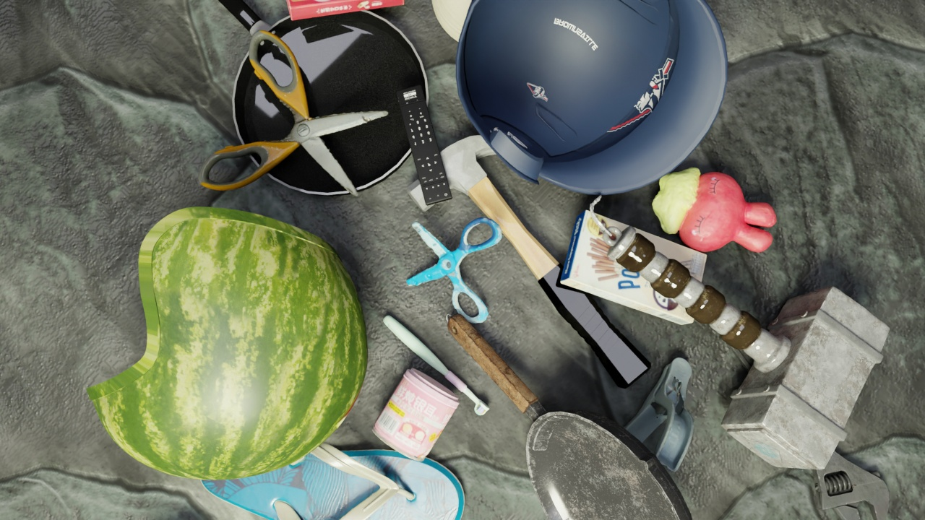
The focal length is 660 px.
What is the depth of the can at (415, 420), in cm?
70.7
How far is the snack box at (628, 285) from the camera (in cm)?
71.6
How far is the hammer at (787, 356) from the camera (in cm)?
67.5
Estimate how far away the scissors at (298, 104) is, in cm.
74.5
